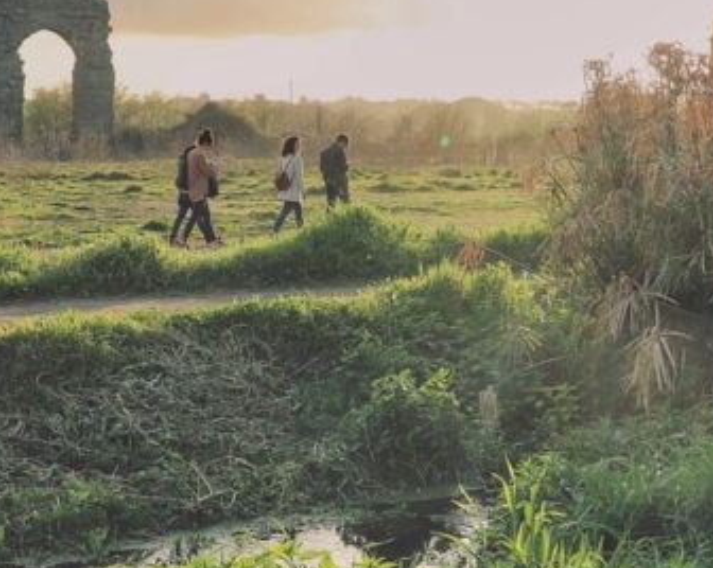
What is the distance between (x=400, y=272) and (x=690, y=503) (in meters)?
7.21

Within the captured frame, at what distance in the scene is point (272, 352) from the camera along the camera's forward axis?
31.5 feet

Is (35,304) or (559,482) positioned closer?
(559,482)

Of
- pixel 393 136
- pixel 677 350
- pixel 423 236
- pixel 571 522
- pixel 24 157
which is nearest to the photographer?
pixel 571 522

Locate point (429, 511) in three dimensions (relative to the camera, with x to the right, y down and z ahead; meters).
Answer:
(0.41, 1.27, 7.73)

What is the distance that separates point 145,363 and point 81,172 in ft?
61.1

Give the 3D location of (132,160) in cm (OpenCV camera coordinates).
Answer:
(-528, -292, 3358)

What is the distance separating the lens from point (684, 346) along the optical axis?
818cm

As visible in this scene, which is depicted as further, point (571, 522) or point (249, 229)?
point (249, 229)

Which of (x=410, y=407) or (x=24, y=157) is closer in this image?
(x=410, y=407)

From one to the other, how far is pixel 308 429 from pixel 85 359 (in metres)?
1.51

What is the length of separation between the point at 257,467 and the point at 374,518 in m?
0.92

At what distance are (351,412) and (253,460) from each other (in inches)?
27.8

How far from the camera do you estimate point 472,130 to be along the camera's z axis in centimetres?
4256

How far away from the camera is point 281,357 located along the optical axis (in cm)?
962

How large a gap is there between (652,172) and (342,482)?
2605 millimetres

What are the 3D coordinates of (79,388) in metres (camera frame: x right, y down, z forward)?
(-1.72, 0.66, 8.79)

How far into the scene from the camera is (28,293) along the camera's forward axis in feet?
37.6

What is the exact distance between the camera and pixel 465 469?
8272mm

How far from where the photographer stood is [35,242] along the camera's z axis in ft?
50.6

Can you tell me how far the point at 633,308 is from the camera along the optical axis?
27.1 feet

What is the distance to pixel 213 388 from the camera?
9.07 m

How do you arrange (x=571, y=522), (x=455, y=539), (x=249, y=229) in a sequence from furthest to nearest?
(x=249, y=229), (x=455, y=539), (x=571, y=522)
